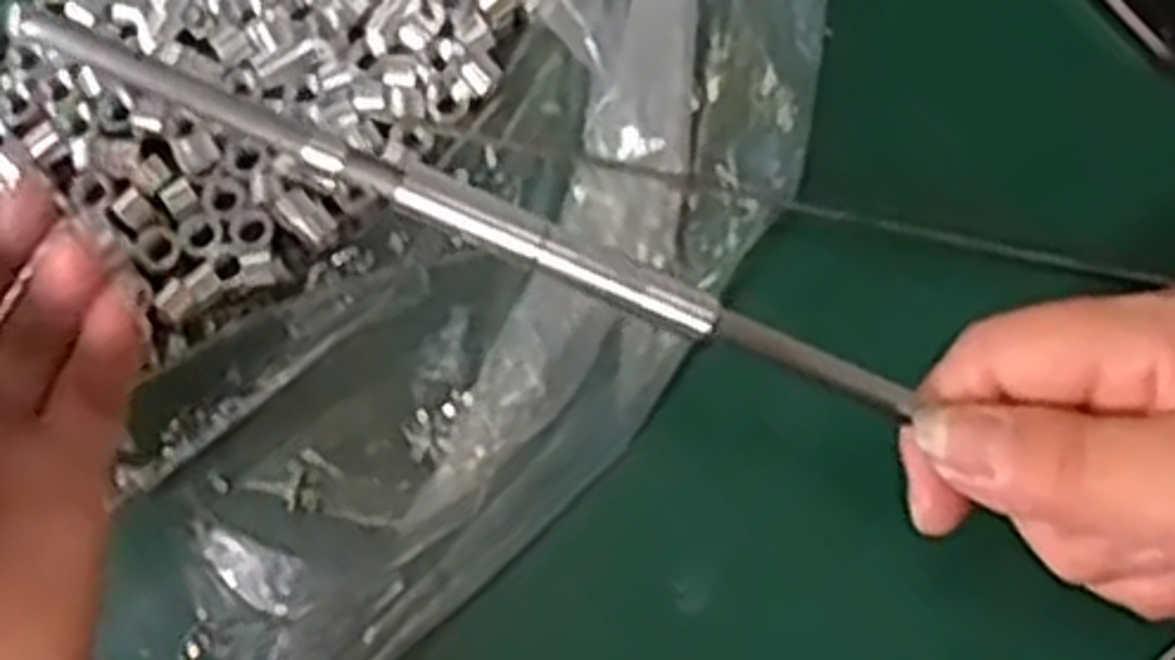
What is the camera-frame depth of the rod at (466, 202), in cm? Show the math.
Edges: (28, 18), (915, 415)
Physical span across the line of sight ≈ 21.2 cm
Span in the image = √((915 − 28)² + (415 − 18)²) = 972 px
Focal length ≈ 1530 px
Depth = focal length × physical span ÷ span in the image = 1530 × 21.2 ÷ 972 = 33.4 cm
